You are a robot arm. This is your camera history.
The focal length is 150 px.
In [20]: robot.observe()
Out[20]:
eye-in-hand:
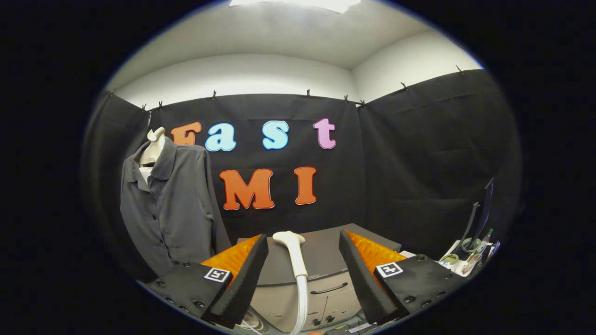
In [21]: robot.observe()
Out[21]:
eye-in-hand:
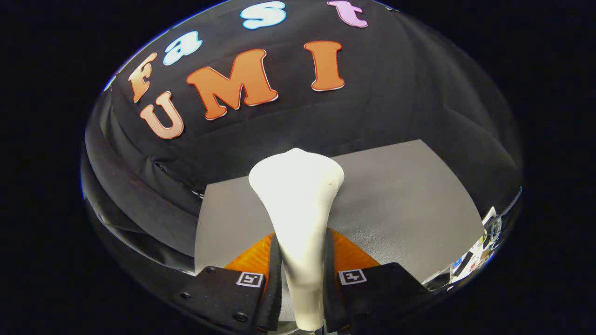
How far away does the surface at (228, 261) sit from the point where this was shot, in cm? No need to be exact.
About 16 centimeters.
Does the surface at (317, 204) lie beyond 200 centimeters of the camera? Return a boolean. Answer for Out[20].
False
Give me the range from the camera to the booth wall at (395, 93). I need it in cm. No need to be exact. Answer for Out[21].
About 69 centimeters.
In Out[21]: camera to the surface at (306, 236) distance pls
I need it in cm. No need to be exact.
About 11 centimeters.
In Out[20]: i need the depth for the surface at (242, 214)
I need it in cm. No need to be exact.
About 100 centimeters.
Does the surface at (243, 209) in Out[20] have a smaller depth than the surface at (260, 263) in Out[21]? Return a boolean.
False
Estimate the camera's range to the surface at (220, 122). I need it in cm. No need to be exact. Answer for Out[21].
About 65 centimeters.
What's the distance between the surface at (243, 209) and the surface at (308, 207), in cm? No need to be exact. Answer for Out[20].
About 51 centimeters.
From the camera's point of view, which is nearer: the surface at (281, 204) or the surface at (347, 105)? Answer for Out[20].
The surface at (281, 204).
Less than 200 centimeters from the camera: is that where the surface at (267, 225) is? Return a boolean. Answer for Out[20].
True
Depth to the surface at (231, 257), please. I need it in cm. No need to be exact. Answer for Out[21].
About 17 centimeters.
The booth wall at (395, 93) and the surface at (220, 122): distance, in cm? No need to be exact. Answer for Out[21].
About 105 centimeters.
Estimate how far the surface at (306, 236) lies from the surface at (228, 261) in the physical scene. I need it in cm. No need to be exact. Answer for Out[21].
About 15 centimeters.
